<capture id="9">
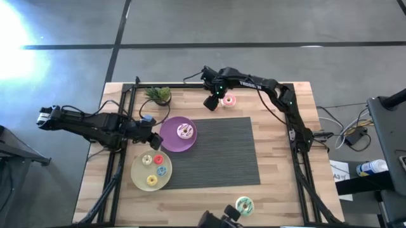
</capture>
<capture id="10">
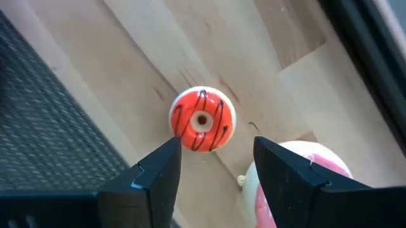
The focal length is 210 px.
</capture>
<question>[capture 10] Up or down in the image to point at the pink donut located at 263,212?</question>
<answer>down</answer>
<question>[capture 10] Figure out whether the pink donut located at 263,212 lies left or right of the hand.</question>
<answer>right</answer>
